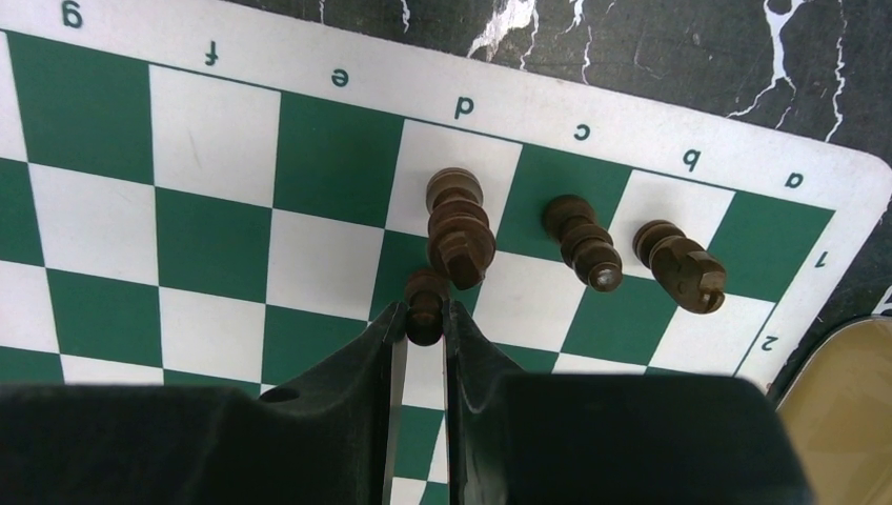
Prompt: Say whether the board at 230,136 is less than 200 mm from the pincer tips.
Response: Yes.

